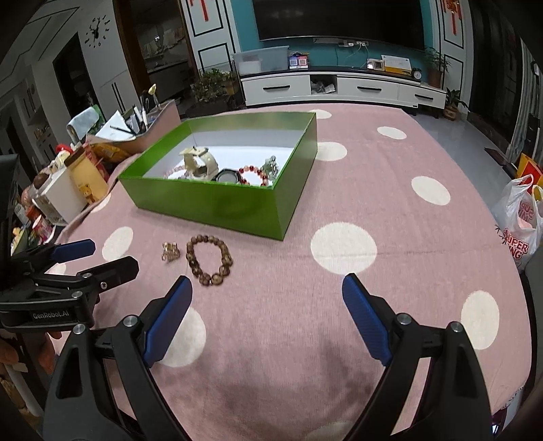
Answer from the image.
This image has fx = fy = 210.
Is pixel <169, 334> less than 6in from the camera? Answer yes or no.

Yes.

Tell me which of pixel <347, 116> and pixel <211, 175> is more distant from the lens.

Pixel <347, 116>.

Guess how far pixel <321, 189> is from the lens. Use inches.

About 11.1in.

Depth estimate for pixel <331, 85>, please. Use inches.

About 61.1in.

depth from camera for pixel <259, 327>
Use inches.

About 6.7in.

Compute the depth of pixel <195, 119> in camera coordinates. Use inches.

About 15.0in.

